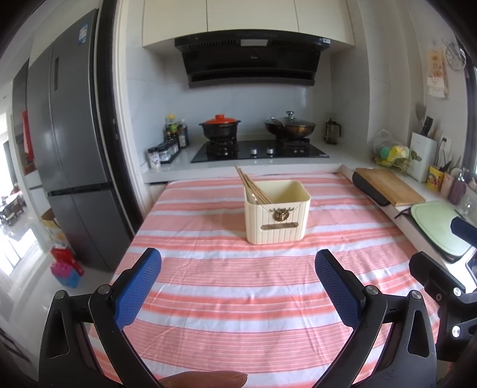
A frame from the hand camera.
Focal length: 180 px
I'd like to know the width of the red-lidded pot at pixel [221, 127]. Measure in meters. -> Maybe 0.200m.
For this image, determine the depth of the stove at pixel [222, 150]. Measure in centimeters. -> It's 103.8cm away.
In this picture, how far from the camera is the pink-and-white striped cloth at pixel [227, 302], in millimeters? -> The camera is 331mm from the pink-and-white striped cloth at pixel [227, 302].
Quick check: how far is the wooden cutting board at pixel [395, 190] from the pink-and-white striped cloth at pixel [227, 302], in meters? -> It's about 0.702m.
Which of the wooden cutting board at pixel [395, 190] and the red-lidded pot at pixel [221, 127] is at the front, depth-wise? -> The wooden cutting board is closer.
